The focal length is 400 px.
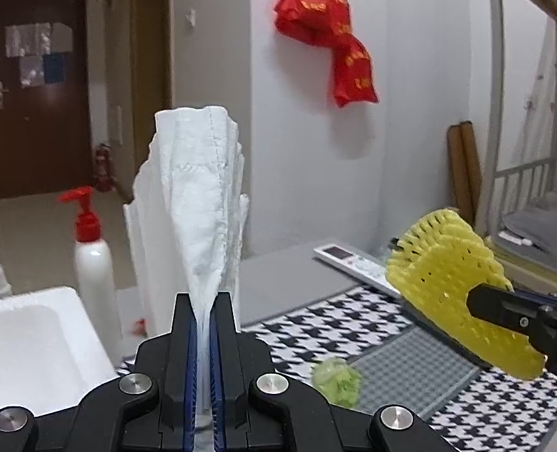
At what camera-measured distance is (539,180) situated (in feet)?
6.049

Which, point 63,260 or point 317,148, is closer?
point 317,148

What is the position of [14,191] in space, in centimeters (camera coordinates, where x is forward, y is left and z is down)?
(319.2, 246.5, -30.4)

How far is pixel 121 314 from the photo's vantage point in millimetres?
500

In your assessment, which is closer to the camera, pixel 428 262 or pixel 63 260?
pixel 428 262

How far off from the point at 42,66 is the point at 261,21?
2.752 meters

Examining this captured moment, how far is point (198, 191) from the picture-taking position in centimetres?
13.9

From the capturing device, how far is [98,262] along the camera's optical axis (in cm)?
36.2

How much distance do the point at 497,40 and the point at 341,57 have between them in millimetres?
649

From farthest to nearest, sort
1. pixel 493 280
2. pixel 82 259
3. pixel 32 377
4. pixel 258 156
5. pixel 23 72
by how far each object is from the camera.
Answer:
pixel 23 72 > pixel 258 156 > pixel 82 259 > pixel 32 377 > pixel 493 280

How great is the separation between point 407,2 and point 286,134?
3.297 feet

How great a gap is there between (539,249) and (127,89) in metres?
2.808

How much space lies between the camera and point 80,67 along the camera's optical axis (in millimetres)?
3208

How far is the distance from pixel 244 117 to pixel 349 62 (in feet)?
1.597

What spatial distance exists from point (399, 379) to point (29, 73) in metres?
3.793

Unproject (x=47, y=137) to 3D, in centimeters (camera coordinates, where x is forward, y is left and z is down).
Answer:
(324.2, 212.9, -81.8)

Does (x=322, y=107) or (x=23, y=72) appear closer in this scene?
(x=322, y=107)

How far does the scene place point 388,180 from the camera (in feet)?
6.514

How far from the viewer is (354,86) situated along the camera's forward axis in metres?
1.564

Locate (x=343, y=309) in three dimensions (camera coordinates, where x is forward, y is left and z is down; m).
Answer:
(0.552, -0.094, 0.116)

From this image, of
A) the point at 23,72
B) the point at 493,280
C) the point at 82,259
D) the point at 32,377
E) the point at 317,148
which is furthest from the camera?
the point at 23,72

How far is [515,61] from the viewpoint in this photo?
1.935 metres

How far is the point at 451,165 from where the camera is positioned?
2.272m
